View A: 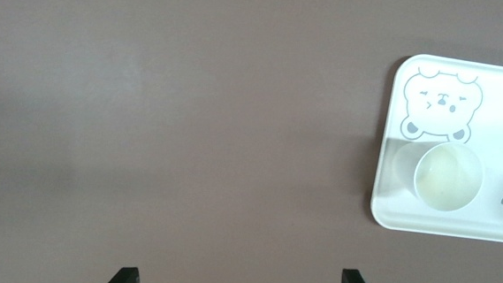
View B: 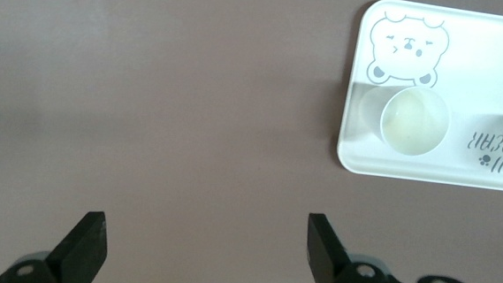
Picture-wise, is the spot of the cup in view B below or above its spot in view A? Above
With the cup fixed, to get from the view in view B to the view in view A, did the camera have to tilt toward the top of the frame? Yes
